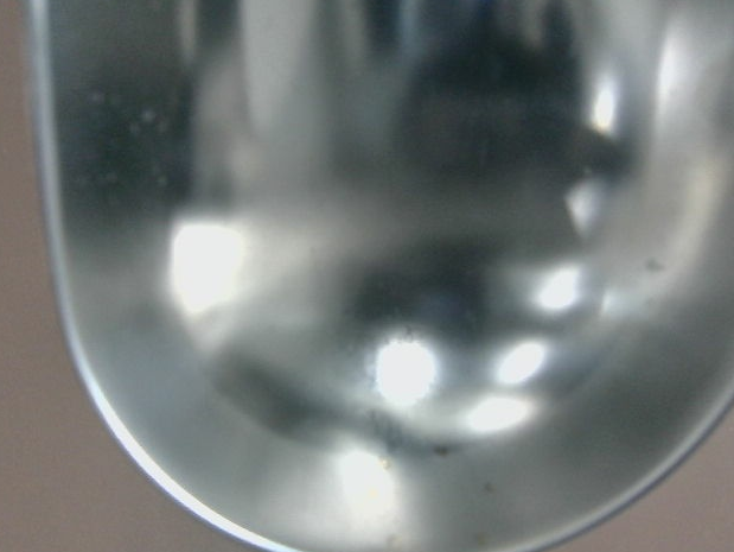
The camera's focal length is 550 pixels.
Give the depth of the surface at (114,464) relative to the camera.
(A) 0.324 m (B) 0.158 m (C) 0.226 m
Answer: C
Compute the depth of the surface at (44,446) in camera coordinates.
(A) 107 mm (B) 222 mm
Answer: B
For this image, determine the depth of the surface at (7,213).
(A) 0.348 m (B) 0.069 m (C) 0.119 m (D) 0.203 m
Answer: D
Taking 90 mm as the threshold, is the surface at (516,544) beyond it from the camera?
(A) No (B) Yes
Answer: B
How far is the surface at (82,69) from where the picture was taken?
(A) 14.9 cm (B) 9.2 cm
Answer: A
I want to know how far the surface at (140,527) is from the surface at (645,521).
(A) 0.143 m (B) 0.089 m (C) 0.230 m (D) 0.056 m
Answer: C
